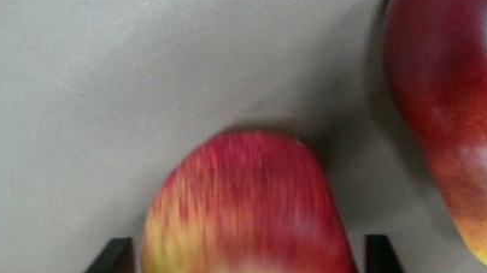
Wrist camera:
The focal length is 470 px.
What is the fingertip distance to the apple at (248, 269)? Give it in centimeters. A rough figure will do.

4cm.

